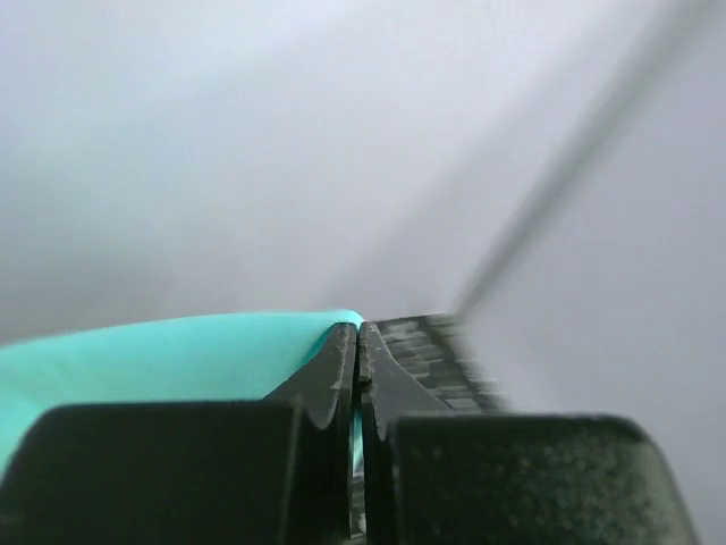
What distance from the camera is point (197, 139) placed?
463mm

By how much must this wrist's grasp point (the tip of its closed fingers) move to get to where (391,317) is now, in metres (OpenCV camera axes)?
(0.060, 0.068, 0.807)

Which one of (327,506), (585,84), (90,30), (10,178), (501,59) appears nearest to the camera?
(327,506)

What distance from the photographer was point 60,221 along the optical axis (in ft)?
1.505

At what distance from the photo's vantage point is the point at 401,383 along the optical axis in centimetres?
9.2

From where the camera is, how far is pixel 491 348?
0.990 meters

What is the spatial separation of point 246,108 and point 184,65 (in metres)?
0.075

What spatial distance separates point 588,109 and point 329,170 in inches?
18.82

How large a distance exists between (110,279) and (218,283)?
141 millimetres

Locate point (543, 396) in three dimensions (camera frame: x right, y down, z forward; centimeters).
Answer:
(36.2, 24.3, 89.0)

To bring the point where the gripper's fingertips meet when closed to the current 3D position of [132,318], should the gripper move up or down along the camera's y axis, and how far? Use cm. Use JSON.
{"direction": "down", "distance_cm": 3.9}

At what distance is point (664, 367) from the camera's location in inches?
28.12

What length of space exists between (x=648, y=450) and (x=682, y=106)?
85.1cm

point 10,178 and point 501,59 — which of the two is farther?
point 501,59

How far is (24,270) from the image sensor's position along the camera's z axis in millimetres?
481

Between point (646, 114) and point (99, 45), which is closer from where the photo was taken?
point (99, 45)

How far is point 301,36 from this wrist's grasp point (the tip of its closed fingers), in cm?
39.2

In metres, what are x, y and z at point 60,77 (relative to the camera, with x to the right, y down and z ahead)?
(-0.256, -0.167, 0.368)

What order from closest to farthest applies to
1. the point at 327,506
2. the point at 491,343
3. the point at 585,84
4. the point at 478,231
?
the point at 327,506, the point at 585,84, the point at 478,231, the point at 491,343

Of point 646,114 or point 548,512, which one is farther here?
point 646,114

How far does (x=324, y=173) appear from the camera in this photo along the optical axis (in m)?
0.580

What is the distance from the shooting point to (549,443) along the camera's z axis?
0.032 m

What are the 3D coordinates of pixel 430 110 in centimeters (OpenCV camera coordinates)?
(8.8, -22.1, 58.7)

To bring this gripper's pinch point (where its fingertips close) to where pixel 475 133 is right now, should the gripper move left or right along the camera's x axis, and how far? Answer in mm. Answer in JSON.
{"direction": "right", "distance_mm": 168}

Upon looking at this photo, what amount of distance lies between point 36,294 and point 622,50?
2.890 ft

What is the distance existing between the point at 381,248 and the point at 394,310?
0.721 feet

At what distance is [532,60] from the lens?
1.988ft
